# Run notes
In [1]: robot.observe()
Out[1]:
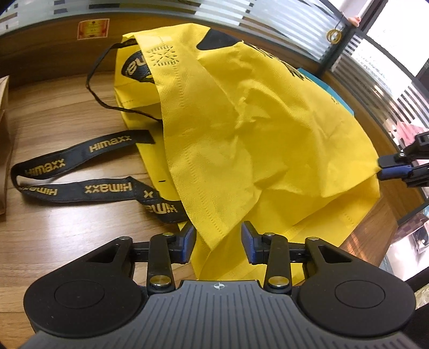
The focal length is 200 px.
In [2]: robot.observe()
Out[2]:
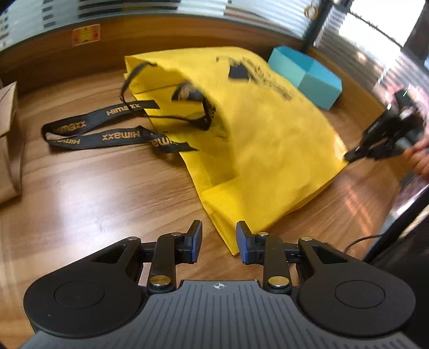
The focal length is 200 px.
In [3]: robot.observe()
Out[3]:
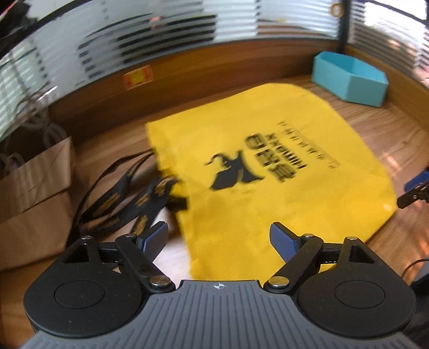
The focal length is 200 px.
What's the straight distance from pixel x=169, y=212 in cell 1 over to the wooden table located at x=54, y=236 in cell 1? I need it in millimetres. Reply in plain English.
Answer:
That's roughly 136 mm.
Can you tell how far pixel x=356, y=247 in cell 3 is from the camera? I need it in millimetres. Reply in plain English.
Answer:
Depth: 81 mm.
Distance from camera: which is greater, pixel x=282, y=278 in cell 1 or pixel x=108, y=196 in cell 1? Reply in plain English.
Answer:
Pixel x=108, y=196 in cell 1 is further away.
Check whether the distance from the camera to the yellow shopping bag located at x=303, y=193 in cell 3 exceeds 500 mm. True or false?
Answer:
false
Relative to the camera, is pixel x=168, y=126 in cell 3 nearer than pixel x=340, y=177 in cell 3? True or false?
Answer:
false
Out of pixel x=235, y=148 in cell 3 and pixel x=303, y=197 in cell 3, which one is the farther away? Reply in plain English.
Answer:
It would be pixel x=235, y=148 in cell 3.
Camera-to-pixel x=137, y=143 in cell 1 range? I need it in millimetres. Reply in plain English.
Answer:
It's about 249 mm away.
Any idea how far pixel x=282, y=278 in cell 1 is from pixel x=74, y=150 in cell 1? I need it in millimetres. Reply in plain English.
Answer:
Somewhere around 260 mm.
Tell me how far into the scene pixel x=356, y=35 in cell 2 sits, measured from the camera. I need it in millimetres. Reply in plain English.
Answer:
Around 462 mm.
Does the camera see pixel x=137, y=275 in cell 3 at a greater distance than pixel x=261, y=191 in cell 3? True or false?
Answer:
false
